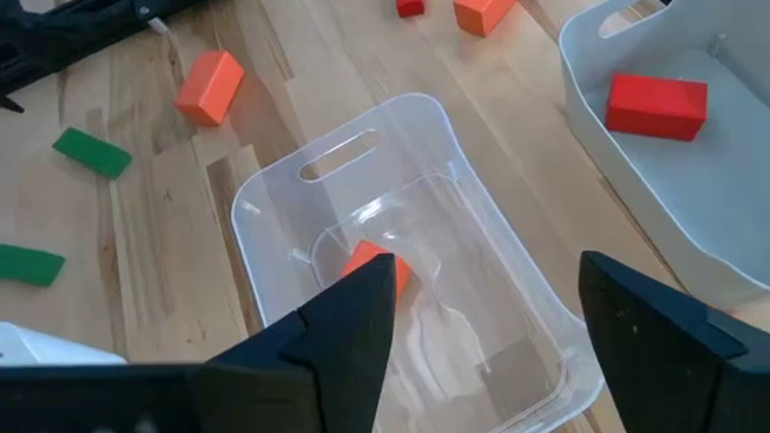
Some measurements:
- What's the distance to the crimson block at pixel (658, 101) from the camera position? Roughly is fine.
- 12 in
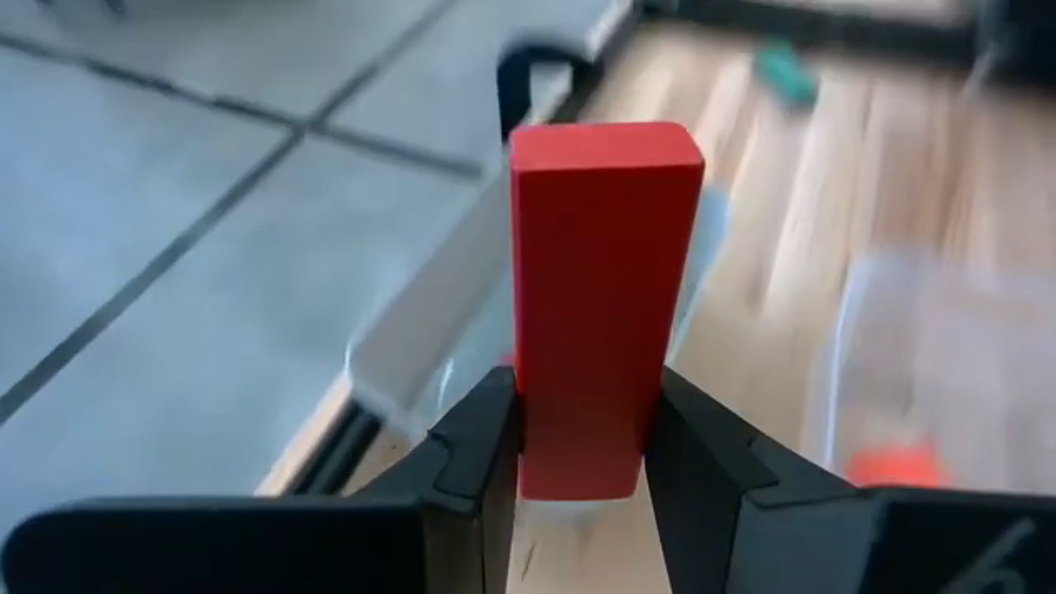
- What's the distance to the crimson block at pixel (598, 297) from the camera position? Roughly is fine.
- 3 in
